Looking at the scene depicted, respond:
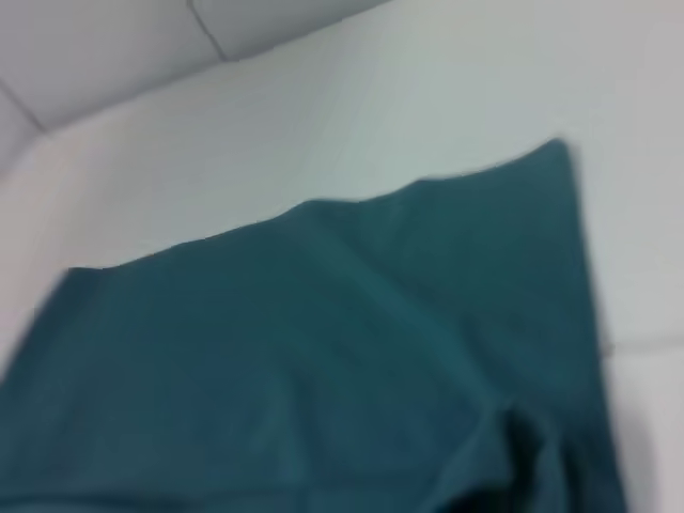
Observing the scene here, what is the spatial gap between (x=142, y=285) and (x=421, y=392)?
0.32 meters

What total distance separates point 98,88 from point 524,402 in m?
0.86

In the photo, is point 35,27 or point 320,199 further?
point 35,27

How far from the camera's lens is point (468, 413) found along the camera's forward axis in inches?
13.29

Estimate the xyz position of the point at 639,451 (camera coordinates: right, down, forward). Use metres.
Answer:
(0.128, 0.084, 0.287)

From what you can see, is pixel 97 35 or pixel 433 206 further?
pixel 97 35

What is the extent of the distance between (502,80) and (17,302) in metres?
0.53

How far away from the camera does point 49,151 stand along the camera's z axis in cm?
97.0

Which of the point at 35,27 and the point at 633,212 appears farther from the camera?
the point at 35,27

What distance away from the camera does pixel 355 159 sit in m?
0.57

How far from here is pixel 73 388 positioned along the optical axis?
52.1 centimetres

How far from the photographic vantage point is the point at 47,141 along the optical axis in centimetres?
100.5

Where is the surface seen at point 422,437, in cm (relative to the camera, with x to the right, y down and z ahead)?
(3.9, 9.4, 34.0)

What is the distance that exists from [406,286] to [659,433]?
17.9cm

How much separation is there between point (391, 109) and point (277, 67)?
0.852 ft

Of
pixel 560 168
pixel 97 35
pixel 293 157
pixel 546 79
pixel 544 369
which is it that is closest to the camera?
pixel 544 369

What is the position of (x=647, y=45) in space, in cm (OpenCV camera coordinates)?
(22.7, -16.3, 49.7)

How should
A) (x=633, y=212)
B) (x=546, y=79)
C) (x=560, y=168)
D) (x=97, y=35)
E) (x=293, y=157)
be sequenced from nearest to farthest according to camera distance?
1. (x=633, y=212)
2. (x=560, y=168)
3. (x=546, y=79)
4. (x=293, y=157)
5. (x=97, y=35)

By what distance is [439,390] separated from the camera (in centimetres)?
35.6

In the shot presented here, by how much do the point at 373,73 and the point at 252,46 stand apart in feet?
0.89

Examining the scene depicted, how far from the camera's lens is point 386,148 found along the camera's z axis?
1.843 ft

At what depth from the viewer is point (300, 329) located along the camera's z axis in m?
0.44

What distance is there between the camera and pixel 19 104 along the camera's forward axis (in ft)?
3.32
